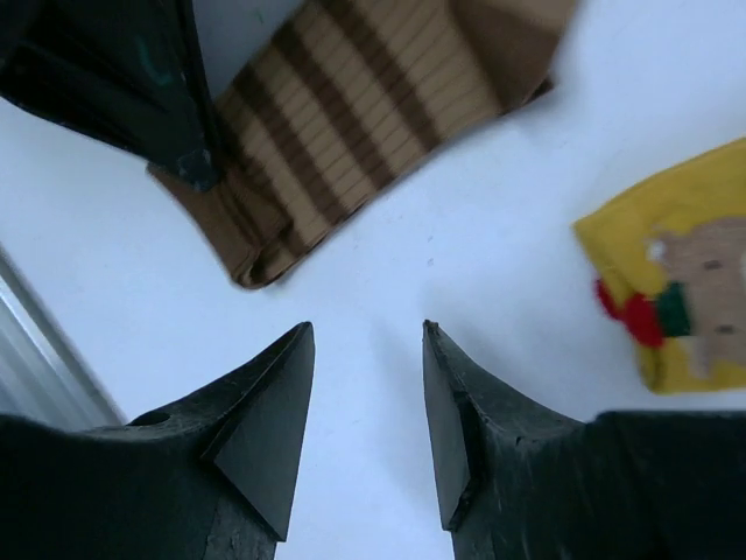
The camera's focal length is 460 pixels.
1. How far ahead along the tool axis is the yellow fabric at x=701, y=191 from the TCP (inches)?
1.5 inches.
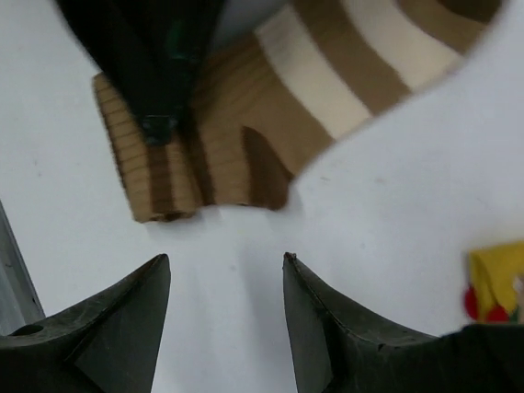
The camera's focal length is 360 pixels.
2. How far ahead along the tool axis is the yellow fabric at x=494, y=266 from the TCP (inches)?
1.1 inches.
